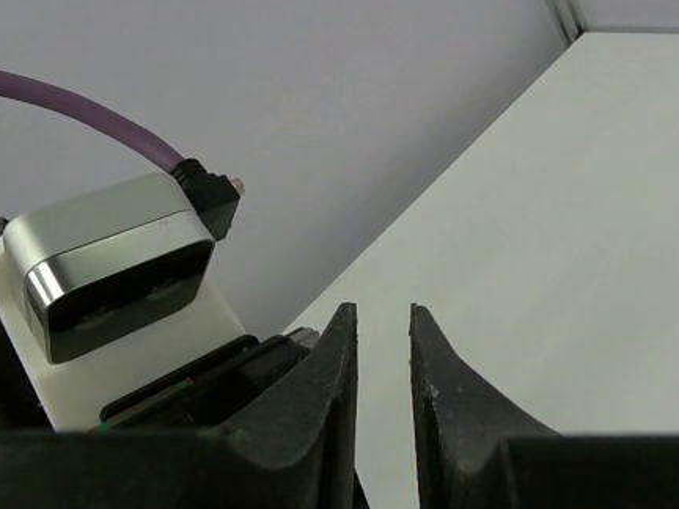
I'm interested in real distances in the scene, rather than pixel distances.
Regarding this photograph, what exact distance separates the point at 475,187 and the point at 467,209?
3.6 centimetres

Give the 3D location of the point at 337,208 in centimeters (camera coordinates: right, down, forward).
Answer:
(-0.2, -5.9, 78.9)

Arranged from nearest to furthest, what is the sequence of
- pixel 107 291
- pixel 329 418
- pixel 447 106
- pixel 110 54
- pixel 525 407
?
1. pixel 329 418
2. pixel 107 291
3. pixel 525 407
4. pixel 110 54
5. pixel 447 106

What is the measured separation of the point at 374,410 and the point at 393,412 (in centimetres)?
2.1

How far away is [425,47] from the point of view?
77.1 centimetres

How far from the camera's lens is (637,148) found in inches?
23.55

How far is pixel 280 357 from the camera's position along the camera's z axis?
0.181m

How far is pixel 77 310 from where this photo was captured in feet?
0.474

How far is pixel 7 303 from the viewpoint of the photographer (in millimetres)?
162

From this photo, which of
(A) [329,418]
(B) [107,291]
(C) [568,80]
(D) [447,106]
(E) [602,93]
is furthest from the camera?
(D) [447,106]

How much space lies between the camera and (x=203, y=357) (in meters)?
0.184

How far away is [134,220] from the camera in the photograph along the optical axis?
5.81 inches

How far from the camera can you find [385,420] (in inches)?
21.64

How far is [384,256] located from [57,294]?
1.957 feet

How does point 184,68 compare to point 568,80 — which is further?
point 568,80

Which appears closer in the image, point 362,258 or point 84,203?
point 84,203

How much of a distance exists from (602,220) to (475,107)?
0.332 m

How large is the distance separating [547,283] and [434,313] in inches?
4.59

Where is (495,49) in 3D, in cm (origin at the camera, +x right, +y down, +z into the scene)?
(21.5, -28.2, 82.0)

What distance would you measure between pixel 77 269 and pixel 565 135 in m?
0.642

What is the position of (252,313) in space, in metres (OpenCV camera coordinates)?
(-0.107, 0.073, 0.781)

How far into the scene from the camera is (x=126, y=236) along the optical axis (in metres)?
0.145

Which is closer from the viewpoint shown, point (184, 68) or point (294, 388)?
point (294, 388)
